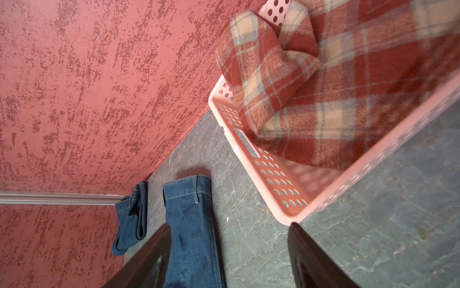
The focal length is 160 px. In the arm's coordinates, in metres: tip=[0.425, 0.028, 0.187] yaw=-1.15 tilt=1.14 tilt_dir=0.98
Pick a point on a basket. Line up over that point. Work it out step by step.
Basket: pixel (278, 189)
Where the gripper would land: (330, 223)
Error right in the image ≈ -0.027 m
Error up in the image ≈ 0.034 m
Image right, in the arm's axes = (cos(yaw), sin(yaw)) = (cos(-1.15), sin(-1.15)) = (0.408, -0.913)
Image up, in the arm's axes = (-sin(yaw), cos(yaw)) = (0.913, 0.408)
Move = error right × image right + error up × image up = -0.027 × (0.408, -0.913) + 0.034 × (0.913, 0.408) = (0.020, 0.039) m
Goal = tip + move = (0.425, 0.028) + (0.020, 0.039) = (0.445, 0.067) m
Length of the move = √(0.020² + 0.039²) = 0.044 m
Already lined up (within 0.02 m)? 0.044 ≥ 0.02, so no
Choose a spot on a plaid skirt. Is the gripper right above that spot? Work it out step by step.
Plaid skirt: pixel (336, 99)
Where the gripper would land: (330, 223)
Error right in the image ≈ 0.049 m
Error up in the image ≈ 0.125 m
Image right, in the arm's axes = (cos(yaw), sin(yaw)) = (cos(-1.15), sin(-1.15)) = (0.408, -0.913)
Image up, in the arm's axes = (-sin(yaw), cos(yaw)) = (0.913, 0.408)
Move = error right × image right + error up × image up = 0.049 × (0.408, -0.913) + 0.125 × (0.913, 0.408) = (0.134, 0.006) m
Goal = tip + move = (0.425, 0.028) + (0.134, 0.006) = (0.559, 0.034) m
Length of the move = √(0.134² + 0.006²) = 0.134 m
Lined up (within 0.02 m)? 0.134 ≥ 0.02, so no
